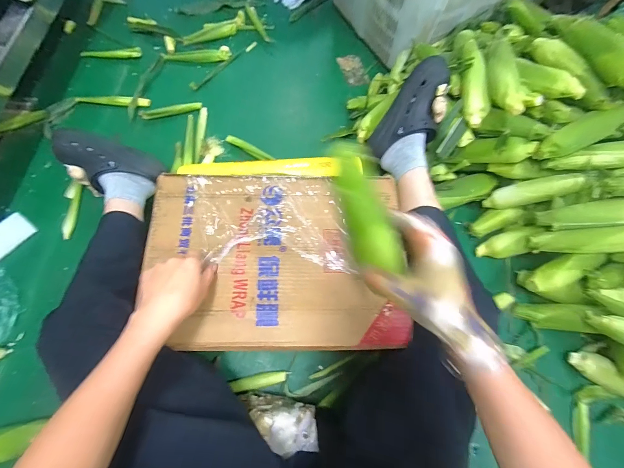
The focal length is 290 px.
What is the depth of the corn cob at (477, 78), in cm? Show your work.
Edges: (470, 40), (477, 128)
Actual span: about 19.8 cm
Span in pixels = sqrt((477 - 470)^2 + (128 - 40)^2) = 88 px
Distance from the camera = focal length * actual span / span in pixels = 290 * 19.8 / 88 = 65.2 cm
